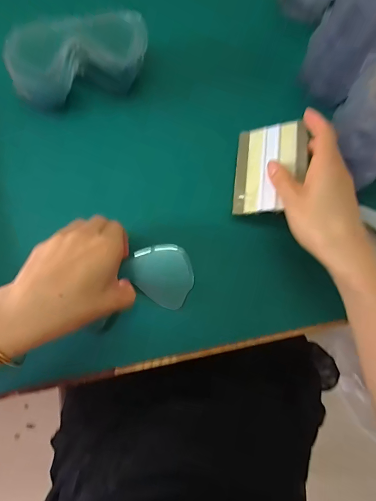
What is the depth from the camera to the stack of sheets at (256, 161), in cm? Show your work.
Edge pixels: (270, 125), (270, 212)
Real span parallel to the image plane ≈ 9.2 cm
Span in pixels = 212 - 125 = 87 px
Focal length ≈ 310 px
Depth = focal length * real span / span in pixels = 310 * 9.2 / 87 = 32.8 cm
